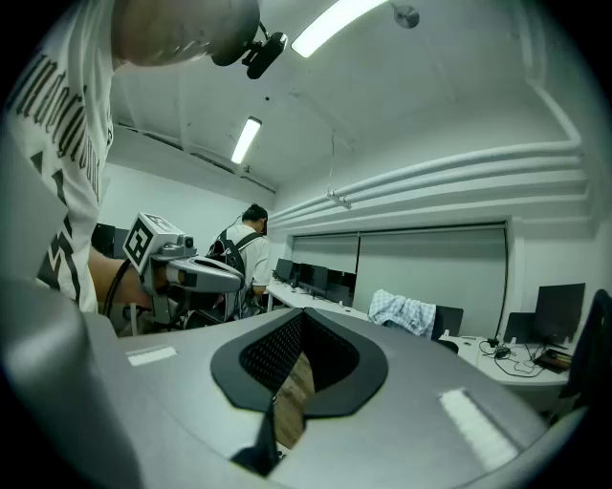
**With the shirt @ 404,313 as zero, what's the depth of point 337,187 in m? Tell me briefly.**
Estimated 1.65 metres.

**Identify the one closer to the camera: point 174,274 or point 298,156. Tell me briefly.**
Point 174,274 is nearer.

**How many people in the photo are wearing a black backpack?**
One person

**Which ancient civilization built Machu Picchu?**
The Inca

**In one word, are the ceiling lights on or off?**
On

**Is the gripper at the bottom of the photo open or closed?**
Slightly open

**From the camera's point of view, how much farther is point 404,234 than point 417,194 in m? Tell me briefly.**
Depth difference is 0.28 metres.

